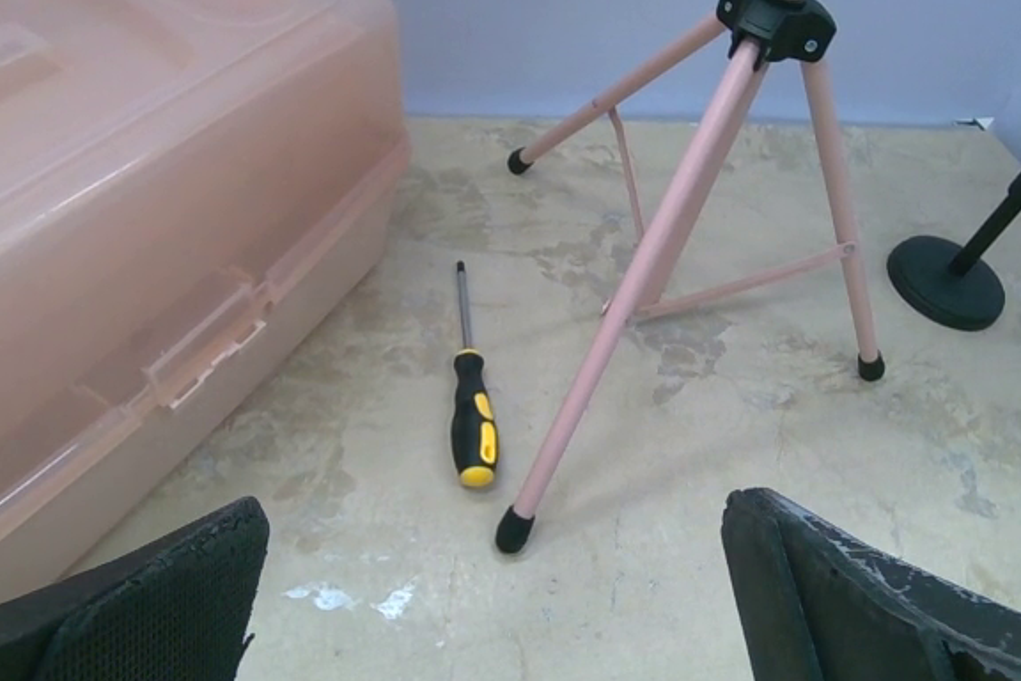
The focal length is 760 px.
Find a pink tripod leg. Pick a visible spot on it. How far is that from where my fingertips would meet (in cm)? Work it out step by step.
Where the fingertips would meet: pixel (506, 505), depth ≈ 14.8 cm
Pink tripod leg: pixel (699, 165), depth ≈ 39.0 cm
Ahead = object depth − fingertip depth = 39.0 − 14.8 = 24.2 cm
Right of the fingertips ≈ 8.6 cm
Down from the fingertips ≈ -13.3 cm
Total distance = √(ahead² + right² + down²) = √(24.2² + 8.6² + (-13.3)²) = 28.9 cm
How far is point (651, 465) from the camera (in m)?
0.524
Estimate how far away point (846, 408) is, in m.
0.593
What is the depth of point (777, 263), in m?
0.682
